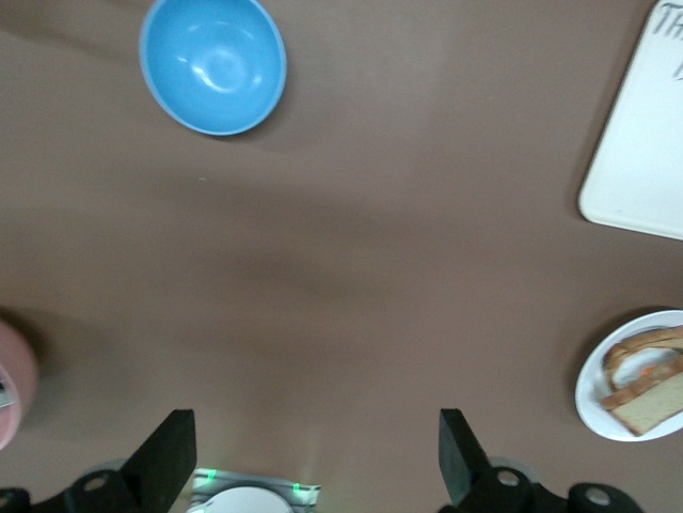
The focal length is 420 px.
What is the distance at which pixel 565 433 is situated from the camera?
64.9cm

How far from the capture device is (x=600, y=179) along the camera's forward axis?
509 mm

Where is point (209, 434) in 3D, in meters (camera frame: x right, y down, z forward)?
(-0.199, 0.254, 0.604)

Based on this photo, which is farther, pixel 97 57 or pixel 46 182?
pixel 46 182

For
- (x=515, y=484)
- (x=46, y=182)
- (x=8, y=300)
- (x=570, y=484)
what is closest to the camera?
(x=515, y=484)

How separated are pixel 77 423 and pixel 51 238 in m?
0.276

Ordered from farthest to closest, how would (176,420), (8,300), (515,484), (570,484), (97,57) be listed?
(570,484)
(8,300)
(97,57)
(176,420)
(515,484)

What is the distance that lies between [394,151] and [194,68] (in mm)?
232

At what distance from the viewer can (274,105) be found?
0.412 meters

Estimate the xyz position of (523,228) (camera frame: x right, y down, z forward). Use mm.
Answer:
(228, -42, 527)

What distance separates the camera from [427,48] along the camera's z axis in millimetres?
448

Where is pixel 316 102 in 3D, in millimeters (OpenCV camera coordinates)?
(-32, -177, 459)

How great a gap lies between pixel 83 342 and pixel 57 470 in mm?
232

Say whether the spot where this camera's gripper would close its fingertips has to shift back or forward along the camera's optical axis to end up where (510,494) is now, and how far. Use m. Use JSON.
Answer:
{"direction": "back", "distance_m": 0.067}

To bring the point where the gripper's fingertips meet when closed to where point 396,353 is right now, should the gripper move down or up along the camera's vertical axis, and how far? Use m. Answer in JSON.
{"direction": "down", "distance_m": 0.066}

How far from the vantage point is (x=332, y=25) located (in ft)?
1.426

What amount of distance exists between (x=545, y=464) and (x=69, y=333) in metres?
0.739

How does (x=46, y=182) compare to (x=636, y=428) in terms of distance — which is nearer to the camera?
(x=46, y=182)

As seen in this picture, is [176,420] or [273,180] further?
[273,180]

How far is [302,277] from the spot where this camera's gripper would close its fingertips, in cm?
37.0

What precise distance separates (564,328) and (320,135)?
0.429 m

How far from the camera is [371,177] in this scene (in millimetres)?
492

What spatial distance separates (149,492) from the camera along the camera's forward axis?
11.7cm

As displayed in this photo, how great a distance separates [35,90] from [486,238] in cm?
54.0

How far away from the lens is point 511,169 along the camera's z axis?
50.0cm

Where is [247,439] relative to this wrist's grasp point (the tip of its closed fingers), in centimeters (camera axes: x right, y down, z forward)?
(-13.5, 20.3, 44.7)

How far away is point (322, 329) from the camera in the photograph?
0.557 metres
